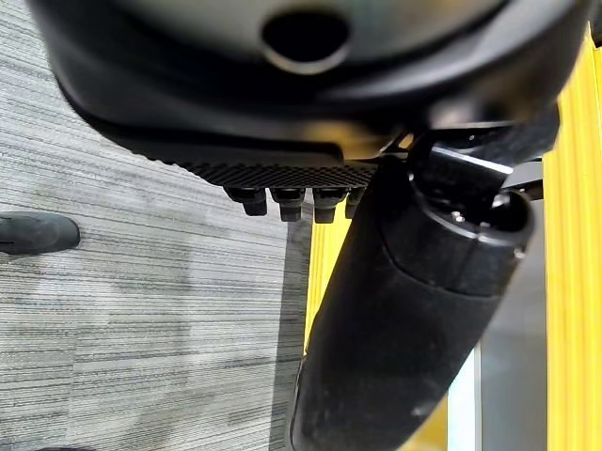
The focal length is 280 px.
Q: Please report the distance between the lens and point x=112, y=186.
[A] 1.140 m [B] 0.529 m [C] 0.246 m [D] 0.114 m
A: B
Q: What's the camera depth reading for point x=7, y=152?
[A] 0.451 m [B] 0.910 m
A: A
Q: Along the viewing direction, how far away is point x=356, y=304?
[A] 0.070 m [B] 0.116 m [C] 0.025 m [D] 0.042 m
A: A
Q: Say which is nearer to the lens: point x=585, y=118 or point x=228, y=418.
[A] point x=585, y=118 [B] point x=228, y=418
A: A
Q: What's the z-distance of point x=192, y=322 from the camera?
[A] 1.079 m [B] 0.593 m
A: B
